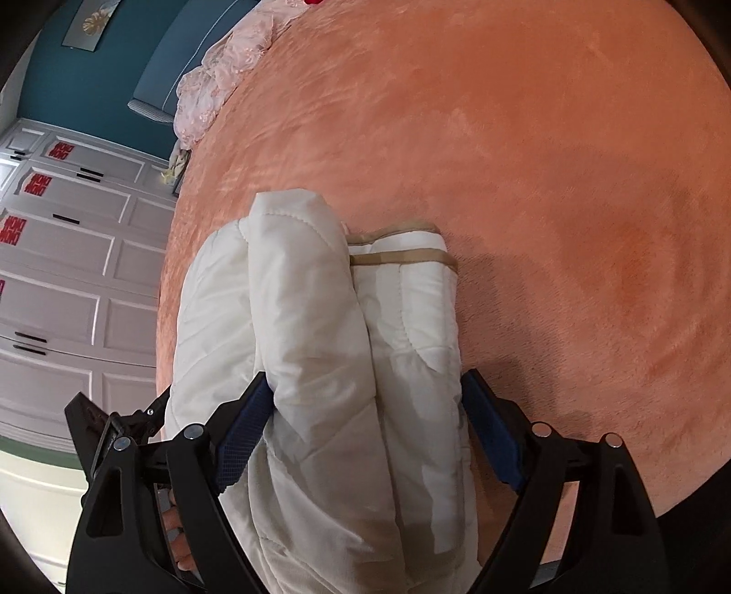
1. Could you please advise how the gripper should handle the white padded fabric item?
Please close the jaws gently around its folded layers and lift it slowly so that the fabric doesn't snag or slip.
2. Which is closest to the camera between the spot at (216, 328) and the point at (319, 347)?
The point at (319, 347)
3. How far apart are the orange bedspread at (525, 160) and the point at (319, 347) in real space, point to point?
13.2 cm
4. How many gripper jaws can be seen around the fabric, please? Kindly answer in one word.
Two
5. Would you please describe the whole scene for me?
A folded white padded fabric item sits between the dark jaws of a gripper, above a wide, soft orange surface that looks like a bed cover. In the background there are pale panelled cabinets with red decorations, a blue-green wall and some pale pink ruffled fabric.
6. Checking: how far is the spot at (519, 159) from the spot at (350, 426)?
14.7 cm
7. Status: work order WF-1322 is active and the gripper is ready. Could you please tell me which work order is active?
The active work order is WF-1322.
8. What's the camera's distance to the orange bedspread at (525, 160)?
11.4 cm
